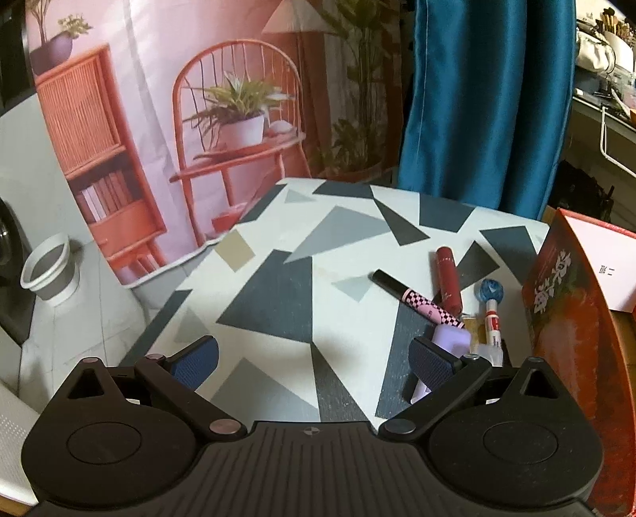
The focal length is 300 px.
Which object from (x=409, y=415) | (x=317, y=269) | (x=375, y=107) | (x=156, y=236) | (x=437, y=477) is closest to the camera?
(x=437, y=477)

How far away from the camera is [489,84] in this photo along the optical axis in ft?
1.115

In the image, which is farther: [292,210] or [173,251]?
[173,251]

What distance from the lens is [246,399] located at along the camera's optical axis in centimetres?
26.0

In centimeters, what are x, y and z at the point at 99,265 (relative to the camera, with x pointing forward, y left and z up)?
(135.4, 118.5, 1.4)

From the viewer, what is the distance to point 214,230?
37.99 inches

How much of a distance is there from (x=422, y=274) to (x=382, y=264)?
0.179 feet

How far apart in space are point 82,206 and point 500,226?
991mm

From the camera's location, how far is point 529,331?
282 millimetres

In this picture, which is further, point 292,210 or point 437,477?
point 292,210

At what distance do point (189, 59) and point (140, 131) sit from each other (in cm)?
23.6

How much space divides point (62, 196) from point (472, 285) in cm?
189.1

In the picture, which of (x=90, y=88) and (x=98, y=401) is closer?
(x=98, y=401)

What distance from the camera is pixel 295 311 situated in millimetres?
339

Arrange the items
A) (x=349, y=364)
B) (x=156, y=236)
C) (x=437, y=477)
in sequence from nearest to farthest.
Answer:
(x=437, y=477) → (x=349, y=364) → (x=156, y=236)

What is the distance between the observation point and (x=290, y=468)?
4.6 cm

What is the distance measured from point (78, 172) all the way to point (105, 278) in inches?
34.52

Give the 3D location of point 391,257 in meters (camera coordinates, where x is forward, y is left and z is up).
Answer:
(0.397, -0.108, 0.015)

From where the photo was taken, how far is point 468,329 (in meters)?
0.296

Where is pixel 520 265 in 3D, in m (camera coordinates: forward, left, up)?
(0.367, -0.312, 0.005)

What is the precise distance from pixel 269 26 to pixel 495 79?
685 mm

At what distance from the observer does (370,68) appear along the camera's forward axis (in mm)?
941

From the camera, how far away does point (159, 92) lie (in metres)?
0.613
